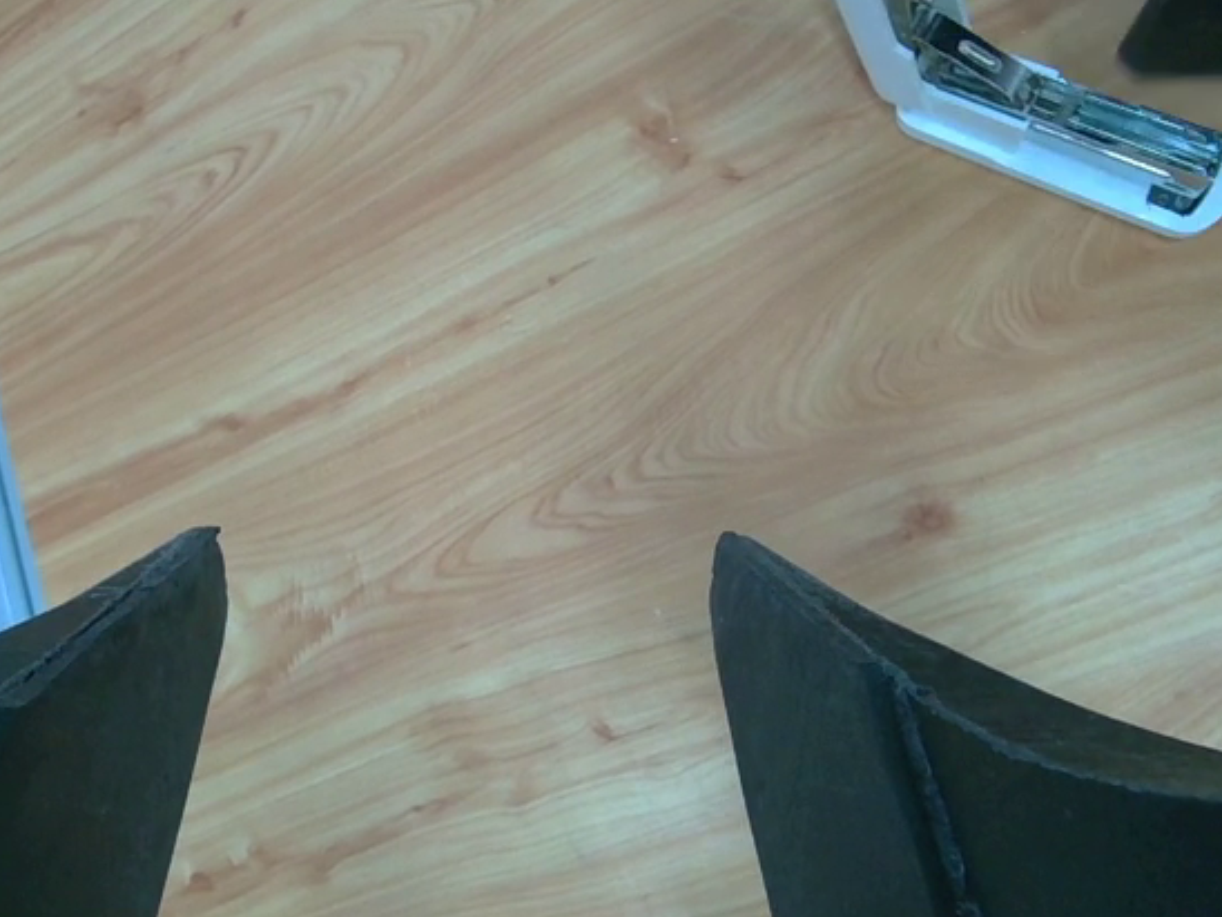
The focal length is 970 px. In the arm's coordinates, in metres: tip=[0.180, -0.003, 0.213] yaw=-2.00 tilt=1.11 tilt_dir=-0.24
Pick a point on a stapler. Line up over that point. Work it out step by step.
Stapler: pixel (986, 103)
Where the gripper would land: (669, 587)
Offset right in the image ≈ 0.110 m
Offset up in the image ≈ 0.152 m
Image right, in the arm's axes = (cos(yaw), sin(yaw)) = (cos(-2.00), sin(-2.00)) = (-0.416, -0.909)
Image up, in the arm's axes = (-sin(yaw), cos(yaw)) = (0.909, -0.416)
Move = offset right × image right + offset up × image up = 0.110 × (-0.416, -0.909) + 0.152 × (0.909, -0.416) = (0.092, -0.163) m
New position = tip + move = (0.180, -0.003) + (0.092, -0.163) = (0.272, -0.166) m
Distance to move = √(0.092² + (-0.163)²) = 0.187 m
Already lined up (within 0.02 m)? 0.187 ≥ 0.02, so no
